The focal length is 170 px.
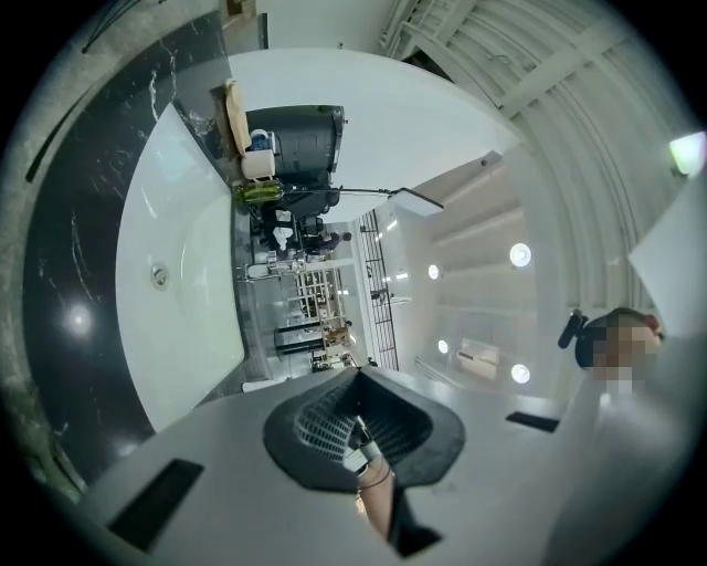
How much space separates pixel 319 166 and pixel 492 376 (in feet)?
20.901

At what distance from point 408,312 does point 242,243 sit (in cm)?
694.1

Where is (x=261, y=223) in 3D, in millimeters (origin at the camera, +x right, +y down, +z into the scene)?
(-1011, -639, 1551)

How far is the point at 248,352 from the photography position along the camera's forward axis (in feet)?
1.191

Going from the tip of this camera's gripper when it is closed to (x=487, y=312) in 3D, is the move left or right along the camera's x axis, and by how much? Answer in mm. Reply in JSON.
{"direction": "right", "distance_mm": 4030}

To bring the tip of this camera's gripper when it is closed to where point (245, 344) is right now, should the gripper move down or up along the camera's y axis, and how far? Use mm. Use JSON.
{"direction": "down", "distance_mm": 100}

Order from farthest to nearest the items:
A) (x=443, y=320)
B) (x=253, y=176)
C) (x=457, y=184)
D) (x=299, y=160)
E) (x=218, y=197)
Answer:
(x=443, y=320) > (x=457, y=184) > (x=299, y=160) > (x=253, y=176) > (x=218, y=197)

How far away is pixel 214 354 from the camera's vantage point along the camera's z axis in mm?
243

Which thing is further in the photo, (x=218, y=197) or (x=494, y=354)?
(x=494, y=354)

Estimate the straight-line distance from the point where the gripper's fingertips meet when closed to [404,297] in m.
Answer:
6.923

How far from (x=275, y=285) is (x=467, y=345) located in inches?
235.27

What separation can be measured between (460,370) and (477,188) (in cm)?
624.3

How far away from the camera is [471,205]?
4.580 m

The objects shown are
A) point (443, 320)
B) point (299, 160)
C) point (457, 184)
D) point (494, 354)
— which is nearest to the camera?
point (299, 160)

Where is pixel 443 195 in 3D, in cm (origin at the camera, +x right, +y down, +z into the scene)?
(324.3, -337.0, 541.2)

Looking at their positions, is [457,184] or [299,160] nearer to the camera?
[299,160]

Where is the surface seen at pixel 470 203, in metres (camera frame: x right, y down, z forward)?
(3.756, -2.689, 4.605)

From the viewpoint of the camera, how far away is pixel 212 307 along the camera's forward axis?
270mm

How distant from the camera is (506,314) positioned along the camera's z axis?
3.754 meters

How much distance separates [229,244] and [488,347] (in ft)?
19.820

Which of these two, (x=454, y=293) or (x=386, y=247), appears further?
(x=386, y=247)

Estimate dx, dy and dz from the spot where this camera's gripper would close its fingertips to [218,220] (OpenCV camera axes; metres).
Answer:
(-0.337, -0.205, 0.201)

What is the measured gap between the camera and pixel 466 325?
5.045 metres

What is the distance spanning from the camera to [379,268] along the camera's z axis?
262.14 inches

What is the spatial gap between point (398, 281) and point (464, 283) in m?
2.534

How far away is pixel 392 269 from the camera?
6.637 m

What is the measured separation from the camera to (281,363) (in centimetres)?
247.1
